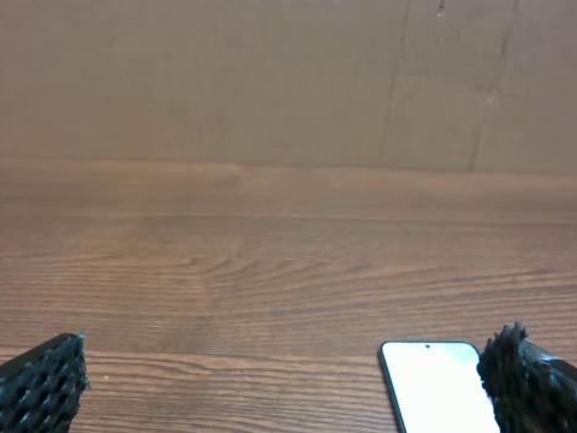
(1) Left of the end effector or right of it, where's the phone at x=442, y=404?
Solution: right
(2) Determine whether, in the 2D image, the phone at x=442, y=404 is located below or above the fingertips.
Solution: below
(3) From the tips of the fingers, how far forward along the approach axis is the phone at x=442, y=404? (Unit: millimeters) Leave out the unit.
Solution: 111
